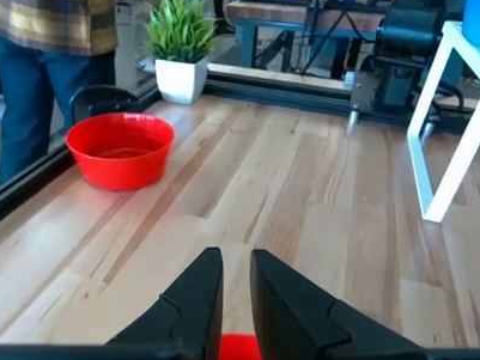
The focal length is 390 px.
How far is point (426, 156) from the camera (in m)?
0.530
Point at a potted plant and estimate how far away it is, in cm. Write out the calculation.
Location: (181, 26)
Endpoints: (149, 38), (209, 51)
Size in pixels = sqrt((209 - 149)**2 + (51 - 38)**2) = 61 px
Actual size ~ 9.5 cm
Distance = focal length * actual size / size in pixels = 390 * 9.5 / 61 = 60.7 cm
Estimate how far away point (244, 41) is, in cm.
166.2
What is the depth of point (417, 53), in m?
0.542
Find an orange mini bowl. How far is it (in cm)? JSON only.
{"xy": [120, 144], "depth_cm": 49.6}
